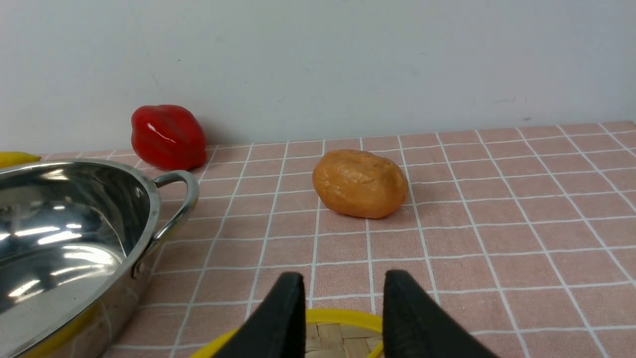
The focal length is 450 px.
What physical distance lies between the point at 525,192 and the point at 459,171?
0.067m

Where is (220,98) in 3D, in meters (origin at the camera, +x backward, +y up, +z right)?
(-0.539, 0.106, -0.127)

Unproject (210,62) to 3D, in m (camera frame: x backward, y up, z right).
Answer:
(-0.512, 0.141, -0.133)

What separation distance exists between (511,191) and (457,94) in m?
0.152

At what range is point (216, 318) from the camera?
1.064 ft

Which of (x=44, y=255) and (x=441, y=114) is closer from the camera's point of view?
(x=44, y=255)

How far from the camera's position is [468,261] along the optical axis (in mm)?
339

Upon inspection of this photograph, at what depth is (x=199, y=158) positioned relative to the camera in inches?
20.49

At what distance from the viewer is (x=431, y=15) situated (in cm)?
45.8

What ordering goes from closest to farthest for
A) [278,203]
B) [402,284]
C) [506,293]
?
1. [402,284]
2. [506,293]
3. [278,203]

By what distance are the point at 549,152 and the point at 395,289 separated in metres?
0.412

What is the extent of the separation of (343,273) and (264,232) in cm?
9.5

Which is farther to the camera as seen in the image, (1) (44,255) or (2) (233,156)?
(2) (233,156)

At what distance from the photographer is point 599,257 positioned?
12.69 inches

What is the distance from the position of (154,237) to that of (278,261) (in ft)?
0.368

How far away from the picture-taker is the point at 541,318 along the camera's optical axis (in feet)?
0.941

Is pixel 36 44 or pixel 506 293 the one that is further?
pixel 36 44

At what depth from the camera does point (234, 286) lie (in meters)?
0.350

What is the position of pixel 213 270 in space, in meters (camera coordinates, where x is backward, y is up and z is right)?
(-0.370, -0.068, -0.094)

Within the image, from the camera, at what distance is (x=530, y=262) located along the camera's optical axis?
329 mm

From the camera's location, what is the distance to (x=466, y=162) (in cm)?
45.9

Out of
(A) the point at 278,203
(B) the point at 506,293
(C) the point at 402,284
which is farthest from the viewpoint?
(A) the point at 278,203

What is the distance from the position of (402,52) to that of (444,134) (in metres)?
0.104
